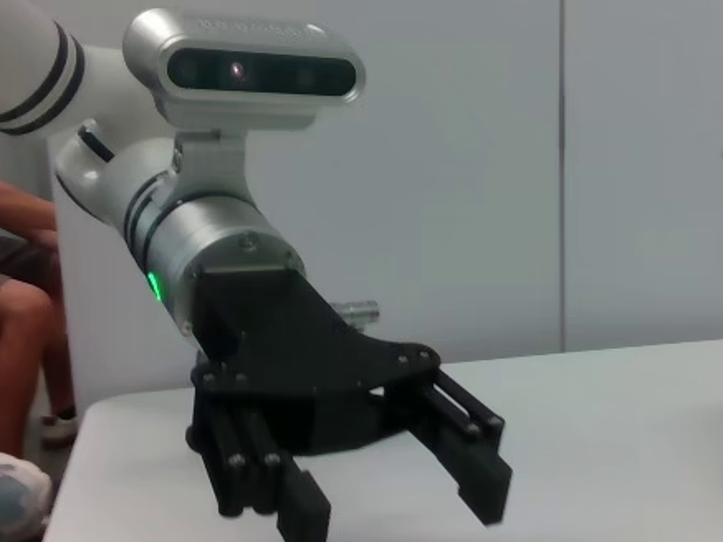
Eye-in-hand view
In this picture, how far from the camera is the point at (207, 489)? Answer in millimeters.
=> 603
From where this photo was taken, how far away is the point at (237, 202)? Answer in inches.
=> 19.2
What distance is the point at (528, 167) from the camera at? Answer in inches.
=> 31.8
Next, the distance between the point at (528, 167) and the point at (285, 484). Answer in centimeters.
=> 50.7
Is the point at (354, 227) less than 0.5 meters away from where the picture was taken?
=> nope
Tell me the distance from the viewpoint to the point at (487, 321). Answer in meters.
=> 0.839
